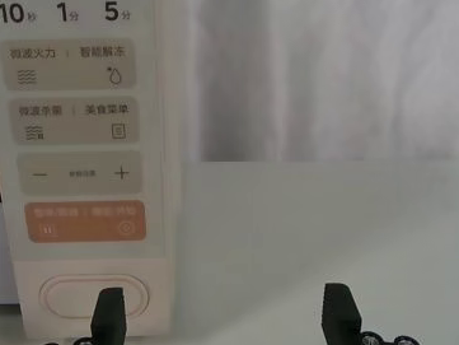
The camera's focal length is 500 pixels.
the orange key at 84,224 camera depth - 24.9cm.
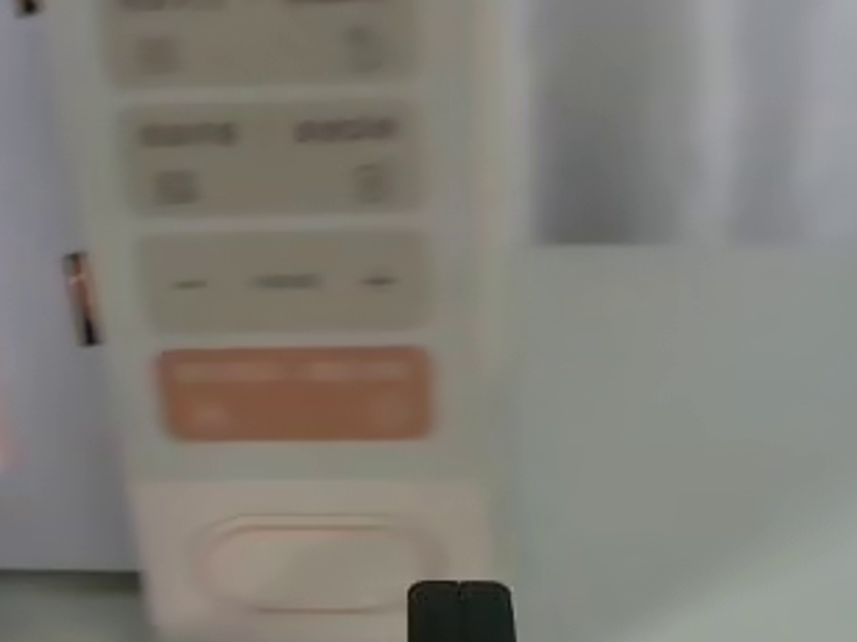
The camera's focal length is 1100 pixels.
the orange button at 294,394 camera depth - 23.4cm.
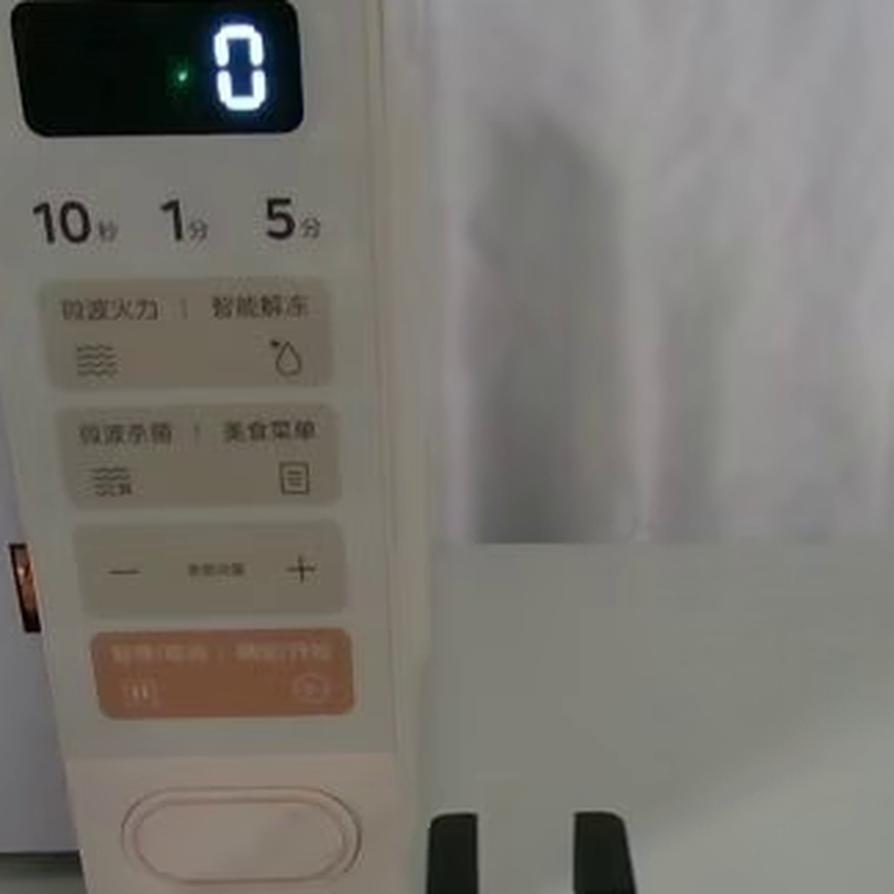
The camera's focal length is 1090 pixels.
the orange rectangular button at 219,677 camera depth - 24.9cm.
